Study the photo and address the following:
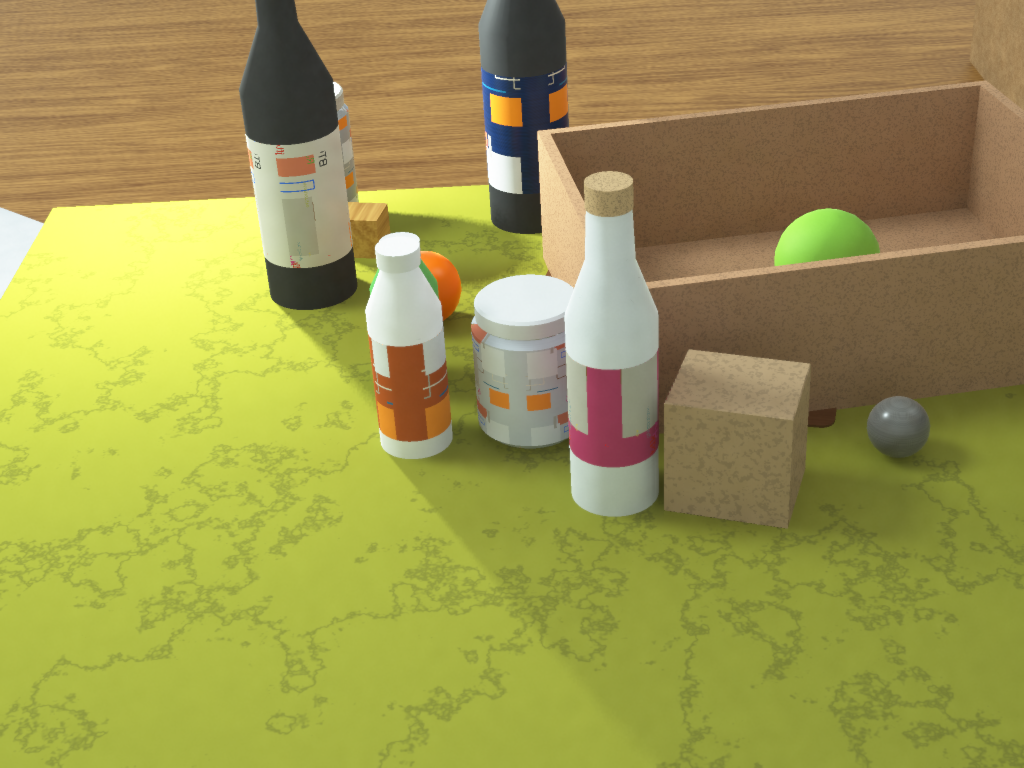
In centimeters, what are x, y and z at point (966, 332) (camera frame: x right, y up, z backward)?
(32.9, 3.7, -111.0)

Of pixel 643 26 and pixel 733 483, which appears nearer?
pixel 733 483

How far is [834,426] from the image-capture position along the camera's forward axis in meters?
1.107

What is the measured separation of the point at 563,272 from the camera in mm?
1258

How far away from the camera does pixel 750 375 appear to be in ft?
3.310

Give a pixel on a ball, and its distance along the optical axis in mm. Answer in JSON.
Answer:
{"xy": [898, 427], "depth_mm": 1043}

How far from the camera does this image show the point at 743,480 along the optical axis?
997mm

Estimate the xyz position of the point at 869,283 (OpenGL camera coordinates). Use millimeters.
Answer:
(251, 70, -1075)

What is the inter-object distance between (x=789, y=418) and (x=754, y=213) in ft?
1.436

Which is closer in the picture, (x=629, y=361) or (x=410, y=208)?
(x=629, y=361)

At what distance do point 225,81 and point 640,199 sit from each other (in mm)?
3208

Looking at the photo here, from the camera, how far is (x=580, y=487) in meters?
1.031

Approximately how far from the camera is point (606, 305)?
0.953m

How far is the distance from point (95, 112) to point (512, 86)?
3100 mm

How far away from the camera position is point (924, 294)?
1.087 metres

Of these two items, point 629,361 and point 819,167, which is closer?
point 629,361

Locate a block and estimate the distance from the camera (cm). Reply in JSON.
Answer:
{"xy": [368, 227], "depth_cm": 136.2}

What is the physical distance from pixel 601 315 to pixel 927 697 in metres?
0.297

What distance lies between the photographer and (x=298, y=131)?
121.8 centimetres
